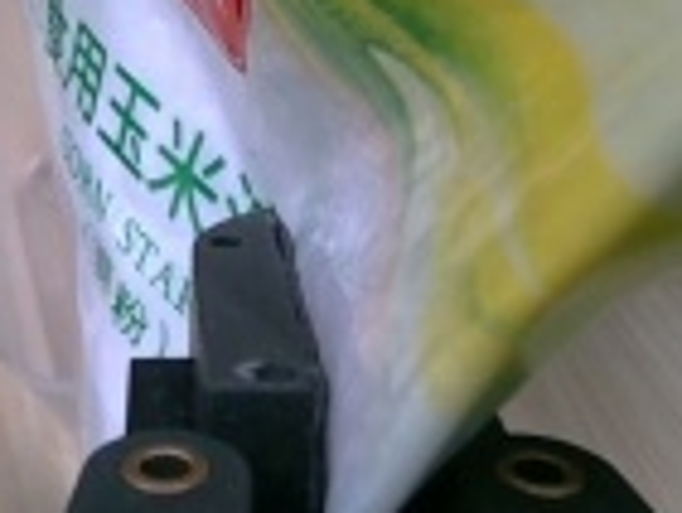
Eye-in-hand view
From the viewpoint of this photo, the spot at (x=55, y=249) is 35.7 cm away.
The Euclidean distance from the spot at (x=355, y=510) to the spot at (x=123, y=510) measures 1.8 cm.
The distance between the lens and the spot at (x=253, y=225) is 10.7 cm.
